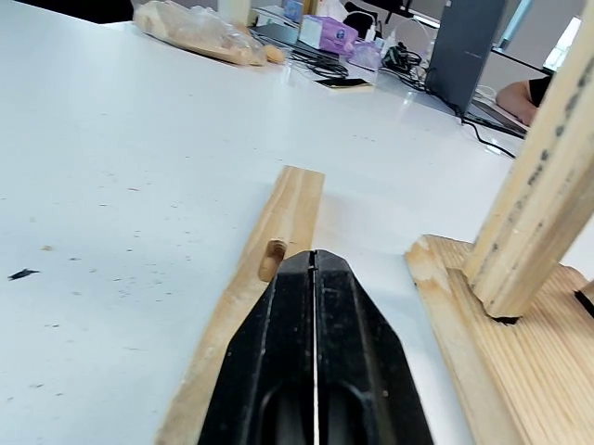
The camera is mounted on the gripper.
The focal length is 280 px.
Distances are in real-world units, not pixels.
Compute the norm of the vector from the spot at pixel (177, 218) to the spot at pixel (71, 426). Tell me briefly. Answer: Around 11.6 cm, point to point.
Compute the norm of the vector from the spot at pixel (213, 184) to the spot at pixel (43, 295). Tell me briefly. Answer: Around 12.5 cm, point to point.
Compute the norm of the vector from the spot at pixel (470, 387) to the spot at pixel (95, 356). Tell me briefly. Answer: Around 15.8 cm, point to point.
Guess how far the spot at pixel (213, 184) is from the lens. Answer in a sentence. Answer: Its depth is about 21.8 cm.
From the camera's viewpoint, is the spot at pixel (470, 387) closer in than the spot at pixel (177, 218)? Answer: Yes
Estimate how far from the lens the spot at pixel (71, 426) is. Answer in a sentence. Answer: It's 9.2 cm away.
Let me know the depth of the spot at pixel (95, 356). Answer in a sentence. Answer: It's about 11.0 cm away.
